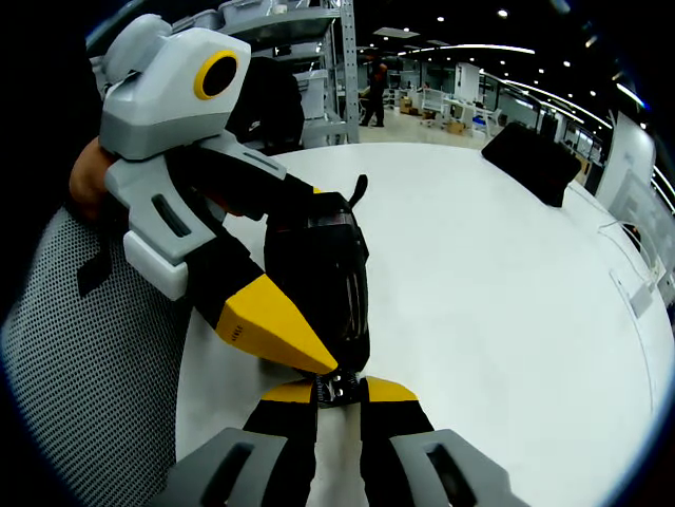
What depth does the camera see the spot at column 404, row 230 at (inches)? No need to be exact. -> Close to 8 inches.
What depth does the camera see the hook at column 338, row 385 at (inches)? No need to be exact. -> Close to 4 inches.
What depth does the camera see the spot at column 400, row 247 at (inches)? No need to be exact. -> Close to 7 inches.
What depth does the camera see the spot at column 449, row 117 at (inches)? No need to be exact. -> Close to 123 inches.
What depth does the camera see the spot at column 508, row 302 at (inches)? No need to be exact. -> Close to 6 inches.
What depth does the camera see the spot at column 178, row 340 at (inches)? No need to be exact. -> Close to 6 inches.
